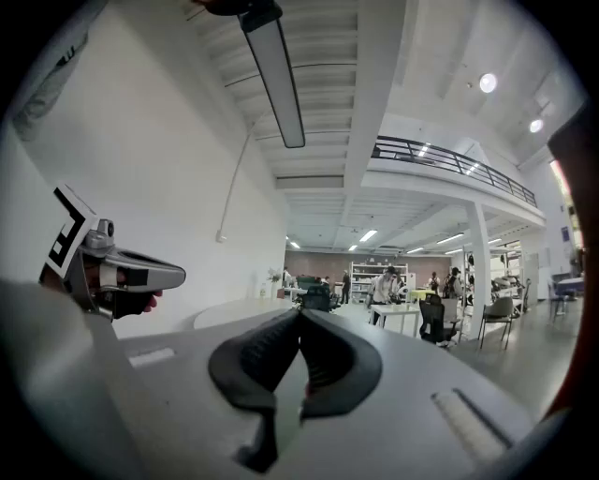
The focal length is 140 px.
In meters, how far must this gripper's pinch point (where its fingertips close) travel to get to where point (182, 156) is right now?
1.060

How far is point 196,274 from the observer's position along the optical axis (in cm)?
82.5

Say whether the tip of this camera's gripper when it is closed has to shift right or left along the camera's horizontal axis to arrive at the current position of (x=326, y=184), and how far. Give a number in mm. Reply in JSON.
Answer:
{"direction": "right", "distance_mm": 381}

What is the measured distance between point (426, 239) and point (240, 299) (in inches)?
225.90

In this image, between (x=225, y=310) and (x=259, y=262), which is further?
(x=259, y=262)

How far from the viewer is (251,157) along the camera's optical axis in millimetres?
1413

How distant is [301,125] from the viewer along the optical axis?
92.4cm

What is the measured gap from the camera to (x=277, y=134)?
1.369 metres

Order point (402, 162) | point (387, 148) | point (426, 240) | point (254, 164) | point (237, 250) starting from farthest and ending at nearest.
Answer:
point (426, 240), point (387, 148), point (402, 162), point (254, 164), point (237, 250)

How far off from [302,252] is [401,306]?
391.4cm

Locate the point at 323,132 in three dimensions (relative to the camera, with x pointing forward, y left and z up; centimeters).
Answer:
(132.2, -23.6, 119.2)

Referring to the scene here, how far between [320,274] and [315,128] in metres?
4.788

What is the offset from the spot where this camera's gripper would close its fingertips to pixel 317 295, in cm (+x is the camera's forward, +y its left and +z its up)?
(239.5, -29.9, -96.9)

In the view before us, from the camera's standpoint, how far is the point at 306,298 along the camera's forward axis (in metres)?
2.453

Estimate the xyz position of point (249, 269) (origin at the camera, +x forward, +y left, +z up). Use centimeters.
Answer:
(157.2, 61.5, -33.8)

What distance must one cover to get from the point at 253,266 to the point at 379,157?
2399 millimetres

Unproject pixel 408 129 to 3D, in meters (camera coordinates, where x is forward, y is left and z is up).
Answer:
(1.905, -2.064, 2.148)

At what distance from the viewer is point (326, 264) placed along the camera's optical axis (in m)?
5.344

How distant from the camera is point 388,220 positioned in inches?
139.74

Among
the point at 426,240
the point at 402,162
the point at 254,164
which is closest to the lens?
the point at 254,164

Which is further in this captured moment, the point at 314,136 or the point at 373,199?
the point at 373,199

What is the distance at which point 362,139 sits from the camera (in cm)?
115.0

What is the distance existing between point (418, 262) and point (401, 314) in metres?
3.567

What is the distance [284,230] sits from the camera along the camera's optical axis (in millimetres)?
2858

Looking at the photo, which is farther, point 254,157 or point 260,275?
point 260,275

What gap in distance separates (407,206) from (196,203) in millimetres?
3633

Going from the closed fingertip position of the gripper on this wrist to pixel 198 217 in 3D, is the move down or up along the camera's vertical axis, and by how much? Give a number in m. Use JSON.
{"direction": "up", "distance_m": 0.216}
